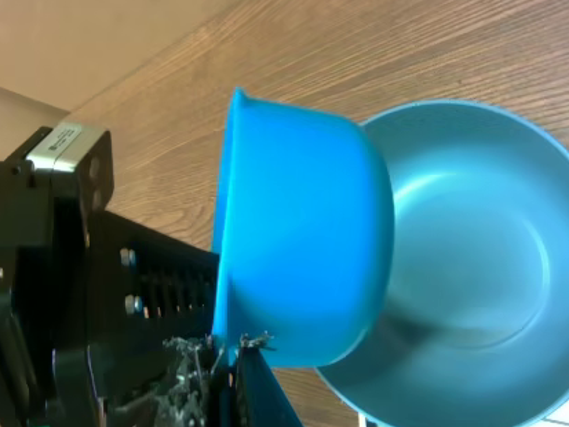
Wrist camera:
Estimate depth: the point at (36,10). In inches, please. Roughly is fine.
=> About 21in
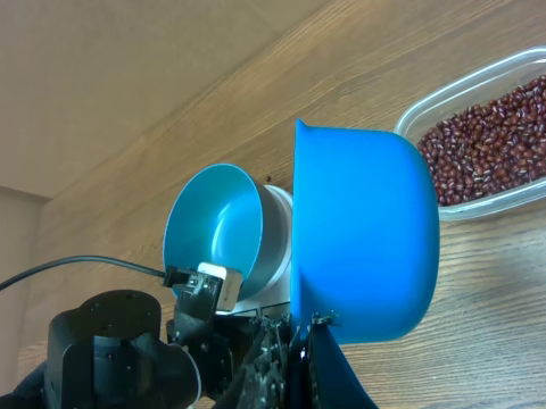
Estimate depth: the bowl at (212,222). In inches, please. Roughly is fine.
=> About 20in
